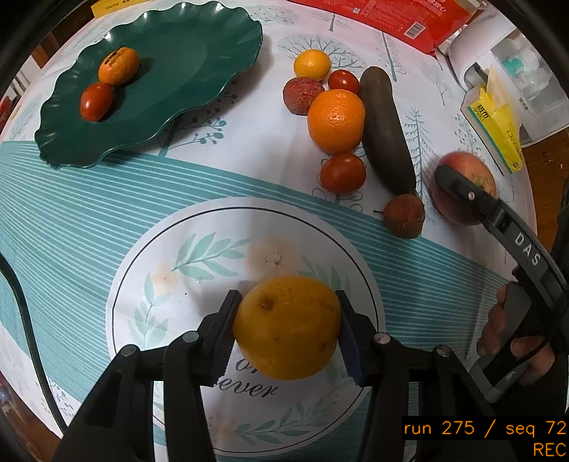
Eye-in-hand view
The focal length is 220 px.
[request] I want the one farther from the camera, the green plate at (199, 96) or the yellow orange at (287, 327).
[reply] The green plate
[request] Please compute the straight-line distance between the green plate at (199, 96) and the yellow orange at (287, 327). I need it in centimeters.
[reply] 14.9 centimetres
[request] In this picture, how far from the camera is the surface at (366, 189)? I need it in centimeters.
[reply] 15.3 centimetres
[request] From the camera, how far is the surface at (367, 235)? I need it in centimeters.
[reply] 14.9 centimetres
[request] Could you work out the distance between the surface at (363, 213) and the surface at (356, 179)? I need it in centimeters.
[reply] 3.1 centimetres
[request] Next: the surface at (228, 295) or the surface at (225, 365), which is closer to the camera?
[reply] The surface at (225, 365)
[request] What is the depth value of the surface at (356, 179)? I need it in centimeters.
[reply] 12.8 centimetres
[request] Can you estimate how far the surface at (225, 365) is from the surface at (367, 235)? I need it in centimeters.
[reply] 12.3 centimetres
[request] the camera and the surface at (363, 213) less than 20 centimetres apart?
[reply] Yes
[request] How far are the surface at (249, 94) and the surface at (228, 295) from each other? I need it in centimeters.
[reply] 15.0 centimetres
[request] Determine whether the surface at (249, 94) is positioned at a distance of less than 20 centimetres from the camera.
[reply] Yes
